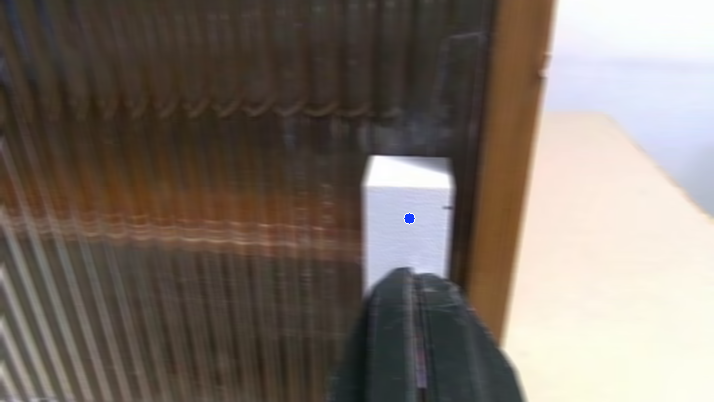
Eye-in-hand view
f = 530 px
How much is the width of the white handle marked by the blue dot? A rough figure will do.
~2 centimetres.
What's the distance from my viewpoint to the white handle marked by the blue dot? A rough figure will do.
~11 centimetres.
